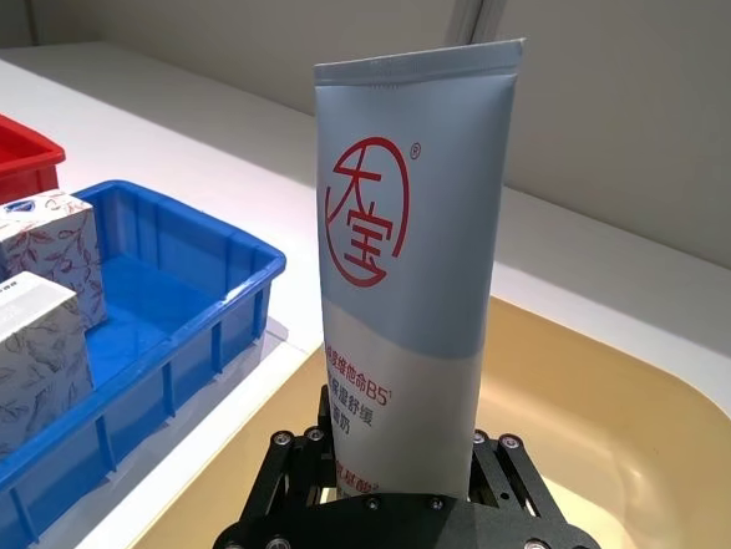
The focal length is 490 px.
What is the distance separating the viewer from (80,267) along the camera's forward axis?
32.8 centimetres

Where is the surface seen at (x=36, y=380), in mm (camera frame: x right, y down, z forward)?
(-167, 54, 245)

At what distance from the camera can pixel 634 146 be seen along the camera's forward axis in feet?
2.097

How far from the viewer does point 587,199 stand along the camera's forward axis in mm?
703

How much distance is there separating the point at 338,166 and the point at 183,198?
50.6cm

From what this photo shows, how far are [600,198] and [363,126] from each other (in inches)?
27.10

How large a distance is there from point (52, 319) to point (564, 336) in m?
0.315

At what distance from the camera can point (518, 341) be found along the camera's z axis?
0.363 meters

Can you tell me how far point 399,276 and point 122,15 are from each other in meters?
1.054

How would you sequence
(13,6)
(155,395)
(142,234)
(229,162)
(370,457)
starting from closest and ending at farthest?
1. (370,457)
2. (155,395)
3. (142,234)
4. (229,162)
5. (13,6)

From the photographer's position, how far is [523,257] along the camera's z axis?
1.940 ft

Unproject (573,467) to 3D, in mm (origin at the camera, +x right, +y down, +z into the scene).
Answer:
(151, 140, 353)

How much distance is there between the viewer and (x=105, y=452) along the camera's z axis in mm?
266

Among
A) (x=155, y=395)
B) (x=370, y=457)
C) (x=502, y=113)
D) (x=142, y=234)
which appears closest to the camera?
(x=502, y=113)

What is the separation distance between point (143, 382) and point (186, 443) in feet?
0.199

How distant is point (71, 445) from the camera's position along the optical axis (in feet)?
0.776

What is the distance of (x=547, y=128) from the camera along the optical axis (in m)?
0.678

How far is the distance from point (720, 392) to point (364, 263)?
1.662ft

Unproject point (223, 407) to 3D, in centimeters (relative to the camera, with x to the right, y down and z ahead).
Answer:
(-9.7, 9.1, 33.2)

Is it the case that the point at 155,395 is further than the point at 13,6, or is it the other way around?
the point at 13,6

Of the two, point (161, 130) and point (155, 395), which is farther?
point (161, 130)

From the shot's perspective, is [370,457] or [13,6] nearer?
[370,457]

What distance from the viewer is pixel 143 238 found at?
1.390 ft
